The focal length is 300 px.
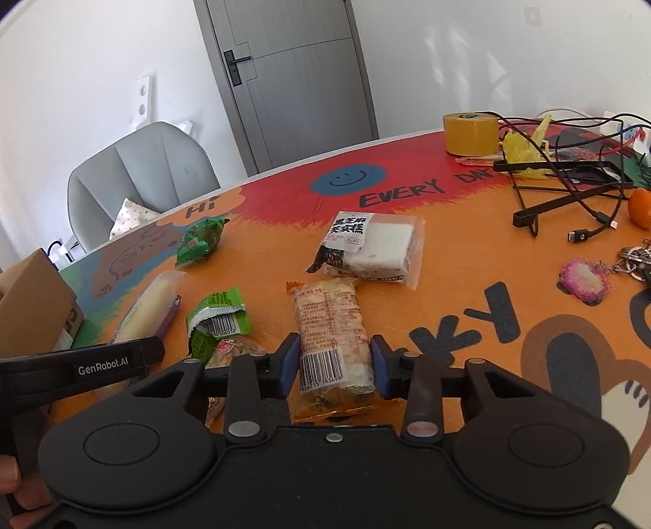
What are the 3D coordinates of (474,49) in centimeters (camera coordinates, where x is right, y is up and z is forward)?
(42.0, 65.6, 66.5)

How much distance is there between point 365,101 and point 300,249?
1758mm

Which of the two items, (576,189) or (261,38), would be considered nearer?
(576,189)

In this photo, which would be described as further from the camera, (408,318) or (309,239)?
(309,239)

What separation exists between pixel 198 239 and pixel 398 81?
1370mm

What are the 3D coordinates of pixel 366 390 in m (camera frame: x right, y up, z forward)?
(0.013, -0.049, 0.116)

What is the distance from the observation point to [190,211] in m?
0.41

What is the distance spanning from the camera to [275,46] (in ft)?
4.47

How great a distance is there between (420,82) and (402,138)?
2.781 ft

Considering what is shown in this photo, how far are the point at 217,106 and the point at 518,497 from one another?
1.89m

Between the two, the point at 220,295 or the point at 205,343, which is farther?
the point at 220,295

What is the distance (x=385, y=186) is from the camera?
1.075 ft

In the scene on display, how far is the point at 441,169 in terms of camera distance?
1.104ft

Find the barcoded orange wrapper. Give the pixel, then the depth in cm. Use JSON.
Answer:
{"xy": [332, 330], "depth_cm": 13.9}

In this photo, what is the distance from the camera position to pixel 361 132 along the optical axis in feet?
5.90

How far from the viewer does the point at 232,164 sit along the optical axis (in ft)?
5.63

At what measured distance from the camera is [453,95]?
88.8cm

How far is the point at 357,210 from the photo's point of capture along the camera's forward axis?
29.7cm
